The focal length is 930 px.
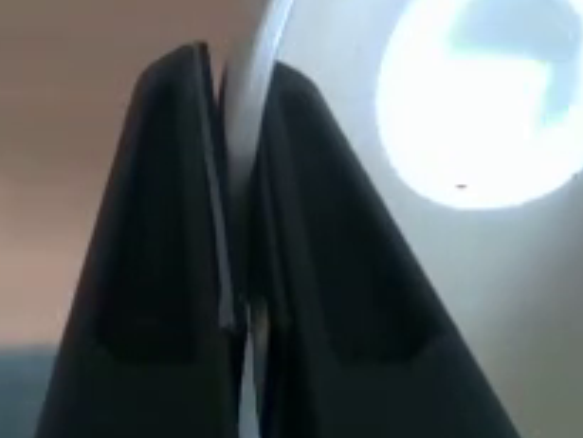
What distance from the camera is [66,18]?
0.795ft

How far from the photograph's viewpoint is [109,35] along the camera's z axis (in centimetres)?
24.7

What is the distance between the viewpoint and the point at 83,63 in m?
0.243

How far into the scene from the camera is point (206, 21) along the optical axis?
25.9cm
